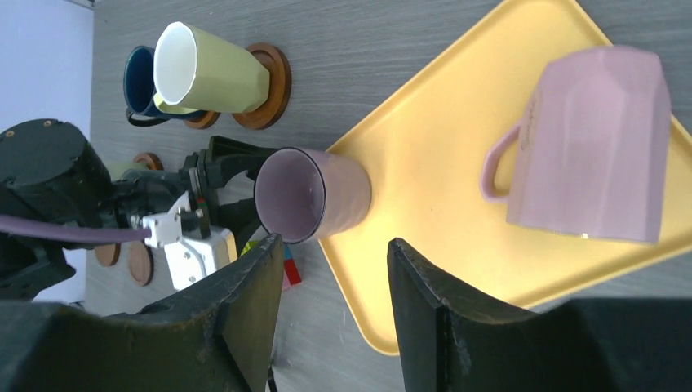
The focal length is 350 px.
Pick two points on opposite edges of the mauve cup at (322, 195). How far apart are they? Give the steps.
Physical span ~ 11.5 cm
Edges: (255, 195), (370, 195)
Span in pixels = 370 - 255 = 115 px
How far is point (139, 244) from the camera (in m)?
0.657
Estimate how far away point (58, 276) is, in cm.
28.0
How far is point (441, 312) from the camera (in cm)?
7.2
